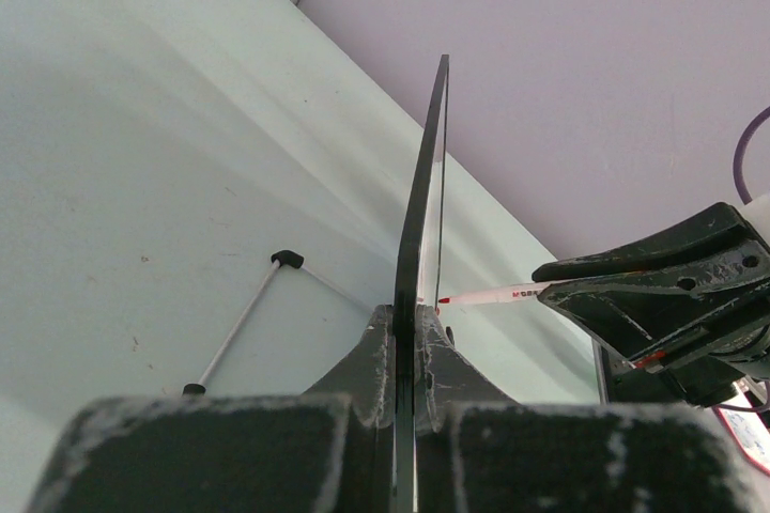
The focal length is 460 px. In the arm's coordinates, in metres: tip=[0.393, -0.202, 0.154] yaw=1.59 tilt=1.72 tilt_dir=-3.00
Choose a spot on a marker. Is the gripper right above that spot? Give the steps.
Marker: pixel (516, 293)
Spot straight below the gripper: (218, 487)
Error right in the image ≈ 0.101 m
Error up in the image ≈ 0.099 m
Image right, in the arm's axes = (cos(yaw), sin(yaw)) = (cos(1.59), sin(1.59)) = (-0.019, 1.000)
Image up, in the arm's axes = (-sin(yaw), cos(yaw)) = (-1.000, -0.019)
Move = error right * image right + error up * image up = 0.101 * (-0.019, 1.000) + 0.099 * (-1.000, -0.019) = (-0.101, 0.099) m
Target = tip + move = (0.393, -0.202) + (-0.101, 0.099) = (0.292, -0.103) m
Distance to move = sqrt((-0.101)^2 + 0.099^2) = 0.141 m
Lined up (within 0.02 m)? 0.141 >= 0.02, so no
